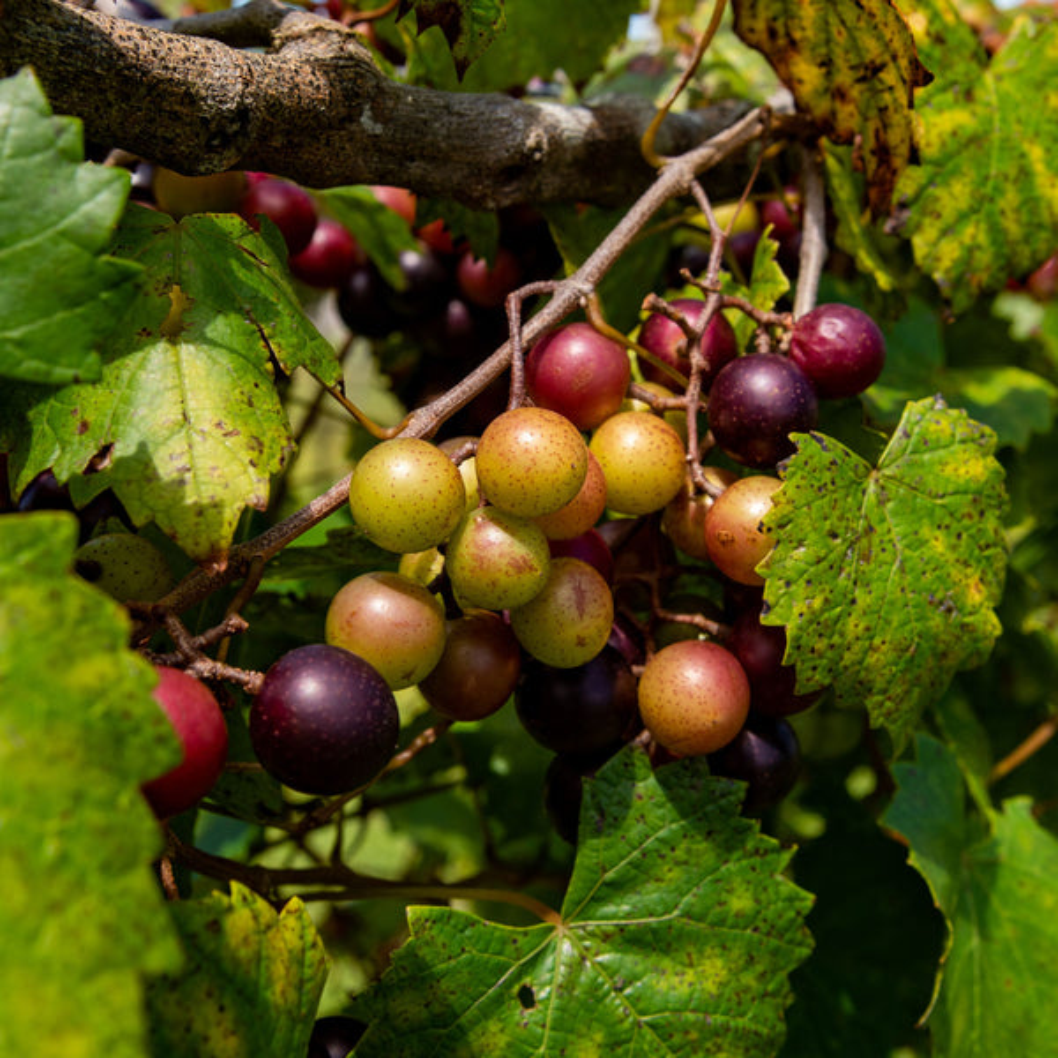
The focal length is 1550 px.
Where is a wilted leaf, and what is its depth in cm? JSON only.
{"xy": [891, 561], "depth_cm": 29.7}
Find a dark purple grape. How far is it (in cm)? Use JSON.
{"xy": [323, 720], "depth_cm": 24.3}
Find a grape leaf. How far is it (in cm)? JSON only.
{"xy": [614, 940], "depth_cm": 29.9}
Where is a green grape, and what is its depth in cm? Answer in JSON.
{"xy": [388, 626], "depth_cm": 26.3}
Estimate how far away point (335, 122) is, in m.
0.298
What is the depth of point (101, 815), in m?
0.209
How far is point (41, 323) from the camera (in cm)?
24.0
